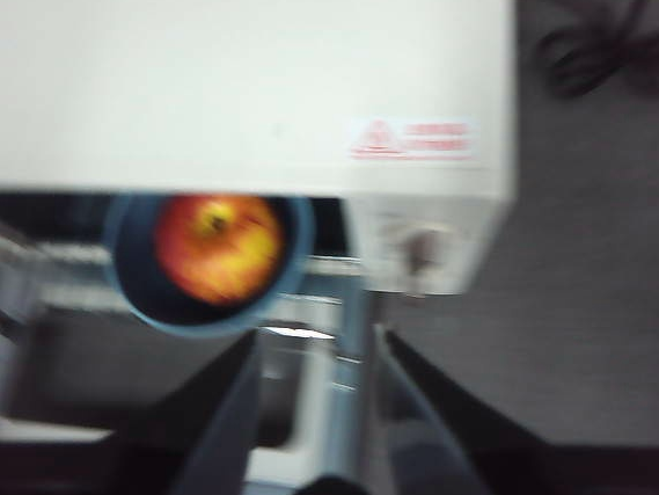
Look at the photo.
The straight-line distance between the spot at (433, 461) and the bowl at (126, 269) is 25.3 centimetres.
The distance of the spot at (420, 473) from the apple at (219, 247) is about 21.1 centimetres.
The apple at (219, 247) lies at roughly 28.8 centimetres from the camera.
